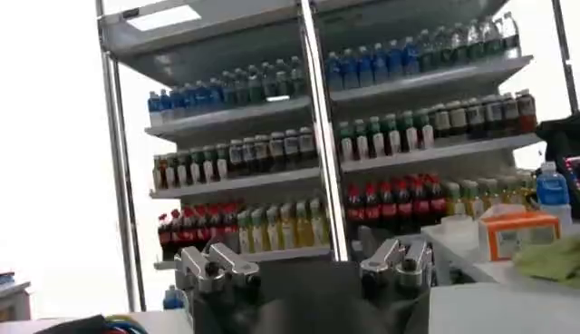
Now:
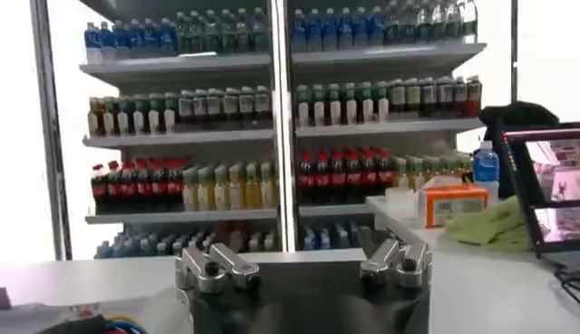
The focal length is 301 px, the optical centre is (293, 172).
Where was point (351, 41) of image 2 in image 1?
[386, 73]
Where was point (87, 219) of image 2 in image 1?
[155, 265]
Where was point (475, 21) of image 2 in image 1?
[516, 35]
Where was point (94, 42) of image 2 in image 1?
[155, 107]
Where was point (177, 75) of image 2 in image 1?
[226, 126]
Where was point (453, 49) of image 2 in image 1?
[495, 66]
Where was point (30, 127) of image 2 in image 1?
[105, 184]
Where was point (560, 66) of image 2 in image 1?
out of view
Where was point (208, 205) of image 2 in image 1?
[263, 246]
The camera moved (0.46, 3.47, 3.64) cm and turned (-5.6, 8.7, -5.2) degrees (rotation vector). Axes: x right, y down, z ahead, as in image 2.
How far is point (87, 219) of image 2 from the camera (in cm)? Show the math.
Match in image 1: (155, 265)
Lens distortion: small
Without the rotation = (155, 265) rotated by (5.6, -8.7, 5.2) degrees = (92, 225)
Parallax in y = 225 - 219 = 6 px, too small to triangulate
Estimated depth: about 137.7 cm
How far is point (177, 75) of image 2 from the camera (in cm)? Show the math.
Match in image 1: (226, 126)
Lens distortion: small
Without the rotation = (226, 126) rotated by (5.6, -8.7, 5.2) degrees = (180, 84)
Parallax in y = 84 - 75 = 9 px, too small to triangulate
Estimated depth: about 148.9 cm
